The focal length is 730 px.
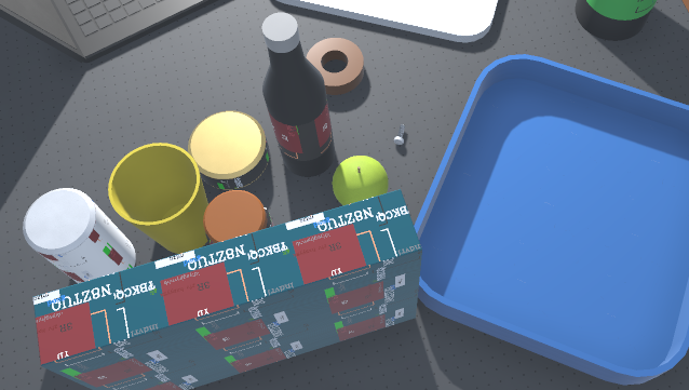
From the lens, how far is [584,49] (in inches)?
34.20

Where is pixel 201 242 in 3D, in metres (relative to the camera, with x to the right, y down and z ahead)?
(-0.151, 0.050, 0.782)

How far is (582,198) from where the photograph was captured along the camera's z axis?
786 millimetres

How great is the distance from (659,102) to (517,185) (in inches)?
7.13

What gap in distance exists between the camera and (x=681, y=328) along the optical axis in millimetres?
699

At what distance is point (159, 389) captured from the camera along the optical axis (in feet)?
2.289

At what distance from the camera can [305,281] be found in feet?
1.827

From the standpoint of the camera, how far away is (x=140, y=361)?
0.604 metres

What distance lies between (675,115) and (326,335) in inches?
17.91

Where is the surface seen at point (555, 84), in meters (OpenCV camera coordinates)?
(0.246, -0.129, 0.839)

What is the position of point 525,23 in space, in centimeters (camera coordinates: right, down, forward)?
(22.3, -21.2, 88.9)

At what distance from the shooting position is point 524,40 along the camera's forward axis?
2.884 ft

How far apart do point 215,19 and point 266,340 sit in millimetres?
443

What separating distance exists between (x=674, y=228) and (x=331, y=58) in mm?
436

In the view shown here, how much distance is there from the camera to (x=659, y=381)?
703 millimetres

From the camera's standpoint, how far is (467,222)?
2.568 feet
